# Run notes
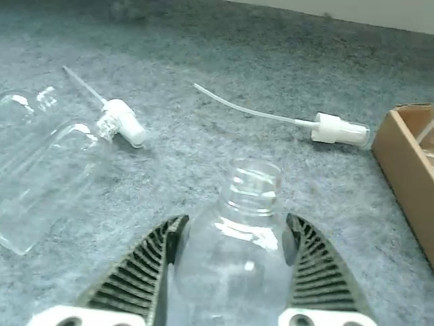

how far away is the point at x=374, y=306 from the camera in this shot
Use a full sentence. The camera sees the point at x=374, y=306 at a depth of 0.177 metres.
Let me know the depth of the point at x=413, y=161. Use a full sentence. The point at x=413, y=161 lies at roughly 0.201 metres from the camera.
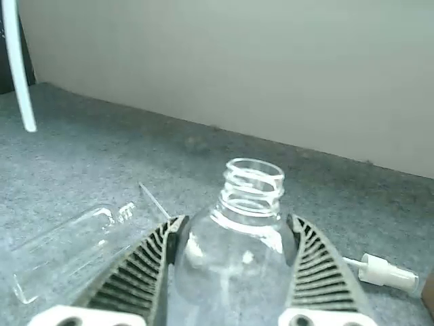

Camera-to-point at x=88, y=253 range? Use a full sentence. The camera's distance to the point at x=88, y=253 comes out to 0.278 metres.
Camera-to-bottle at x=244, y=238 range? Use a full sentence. Measured from the camera, the bottle at x=244, y=238 is 0.103 metres away.
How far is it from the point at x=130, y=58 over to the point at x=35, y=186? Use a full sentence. The segment joining the point at x=130, y=58 and the point at x=35, y=186 has a length of 0.300 metres.
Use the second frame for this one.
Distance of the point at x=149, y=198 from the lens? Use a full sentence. The camera sees the point at x=149, y=198 at a depth of 0.352 metres.
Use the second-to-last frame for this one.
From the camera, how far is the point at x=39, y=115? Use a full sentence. The picture puts the point at x=39, y=115 at a depth of 0.269 metres.
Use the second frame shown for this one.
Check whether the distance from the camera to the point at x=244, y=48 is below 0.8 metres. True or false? True
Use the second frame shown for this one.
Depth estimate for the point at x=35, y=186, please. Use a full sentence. The estimated depth of the point at x=35, y=186 from the camera is 0.362 metres.
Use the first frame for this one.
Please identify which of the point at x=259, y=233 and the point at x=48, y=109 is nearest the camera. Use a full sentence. Of the two, the point at x=259, y=233 and the point at x=48, y=109, the one nearest the camera is the point at x=259, y=233.
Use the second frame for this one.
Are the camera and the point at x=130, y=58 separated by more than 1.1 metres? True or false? False
